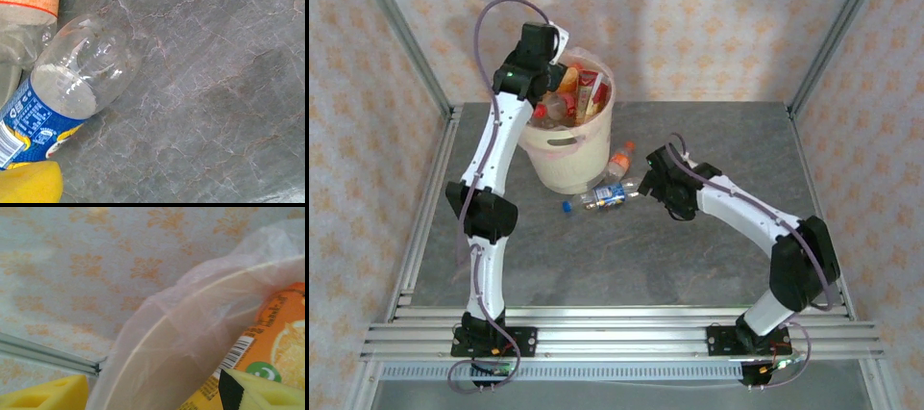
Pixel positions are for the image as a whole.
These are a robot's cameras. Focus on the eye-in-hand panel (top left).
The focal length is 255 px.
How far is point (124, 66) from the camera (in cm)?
19.4
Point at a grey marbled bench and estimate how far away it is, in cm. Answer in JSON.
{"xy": [249, 55], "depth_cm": 19.3}
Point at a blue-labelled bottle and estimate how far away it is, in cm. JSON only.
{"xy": [61, 101], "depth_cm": 18.1}
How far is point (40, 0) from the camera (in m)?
0.204
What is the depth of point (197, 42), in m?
0.205
